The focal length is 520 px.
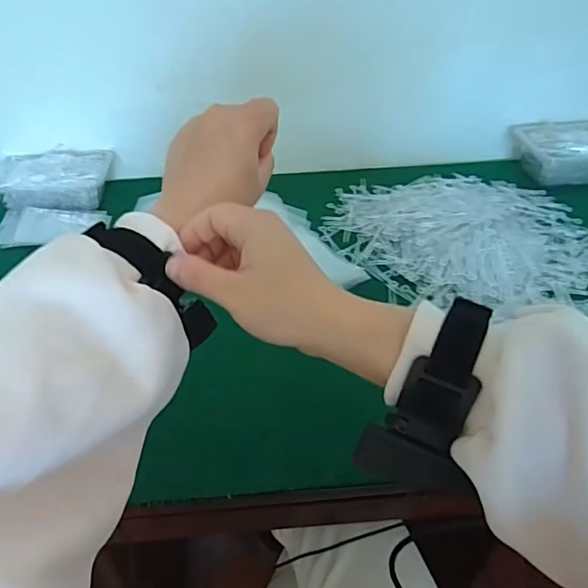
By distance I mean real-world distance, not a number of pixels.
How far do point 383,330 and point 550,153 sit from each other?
669 millimetres

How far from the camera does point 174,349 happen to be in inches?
11.60

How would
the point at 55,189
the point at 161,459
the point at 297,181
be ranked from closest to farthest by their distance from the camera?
the point at 161,459 < the point at 55,189 < the point at 297,181

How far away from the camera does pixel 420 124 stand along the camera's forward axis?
1.005 m

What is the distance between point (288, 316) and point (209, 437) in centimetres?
28.3

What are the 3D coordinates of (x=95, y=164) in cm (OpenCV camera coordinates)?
(-30.6, -19.2, 80.4)

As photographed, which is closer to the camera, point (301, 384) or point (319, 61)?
point (301, 384)

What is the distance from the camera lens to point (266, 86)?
3.384 ft

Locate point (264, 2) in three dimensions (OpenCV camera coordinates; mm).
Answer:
(-57, -499, 978)

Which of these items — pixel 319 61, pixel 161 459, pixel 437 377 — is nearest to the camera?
pixel 437 377

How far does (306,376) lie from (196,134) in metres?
0.257

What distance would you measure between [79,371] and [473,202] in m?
0.653

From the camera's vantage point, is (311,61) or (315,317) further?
(311,61)

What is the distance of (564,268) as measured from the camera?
671 mm

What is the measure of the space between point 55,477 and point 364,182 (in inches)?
28.89

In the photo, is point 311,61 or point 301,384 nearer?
point 301,384

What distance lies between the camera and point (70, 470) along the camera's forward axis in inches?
9.07

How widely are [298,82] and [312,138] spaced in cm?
10.0

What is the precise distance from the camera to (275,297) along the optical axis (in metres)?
0.284

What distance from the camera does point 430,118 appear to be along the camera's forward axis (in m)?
0.995

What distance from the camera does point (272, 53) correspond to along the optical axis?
100.5 centimetres

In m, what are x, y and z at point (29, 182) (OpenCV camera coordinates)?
(-0.389, -0.159, 0.760)

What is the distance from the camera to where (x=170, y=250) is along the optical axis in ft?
1.061
